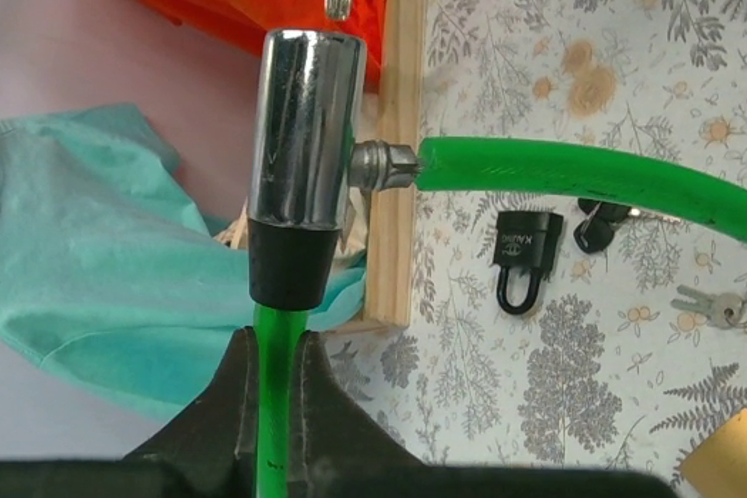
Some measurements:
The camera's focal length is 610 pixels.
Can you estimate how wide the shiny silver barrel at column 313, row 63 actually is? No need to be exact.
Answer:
0.02 m or so.
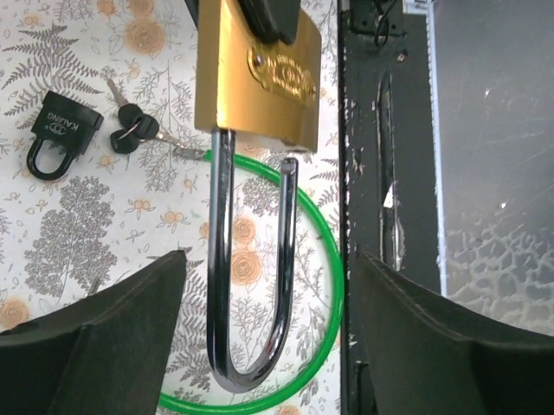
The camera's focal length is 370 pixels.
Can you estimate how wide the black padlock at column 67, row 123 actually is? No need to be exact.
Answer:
0.06 m or so.
